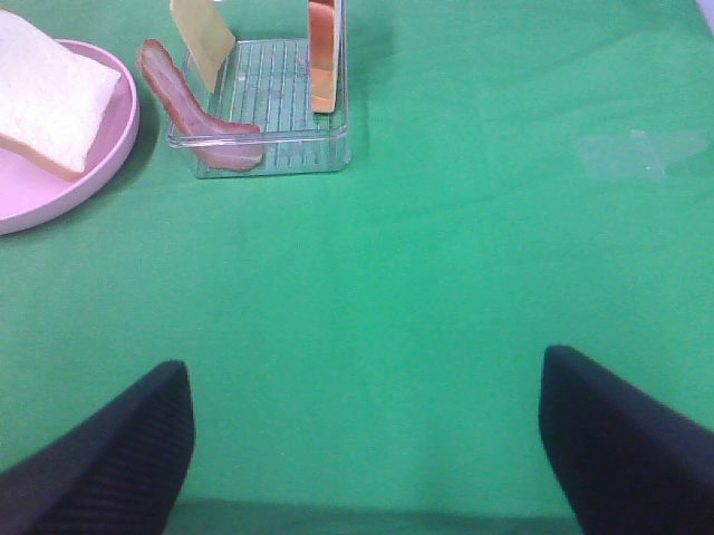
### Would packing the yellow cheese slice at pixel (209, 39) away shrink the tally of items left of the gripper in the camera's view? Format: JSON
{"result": "yes"}

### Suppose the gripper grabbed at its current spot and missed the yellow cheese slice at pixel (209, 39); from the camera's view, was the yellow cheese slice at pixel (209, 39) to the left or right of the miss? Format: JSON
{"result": "left"}

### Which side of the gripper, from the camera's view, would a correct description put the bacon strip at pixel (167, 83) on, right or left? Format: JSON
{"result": "left"}

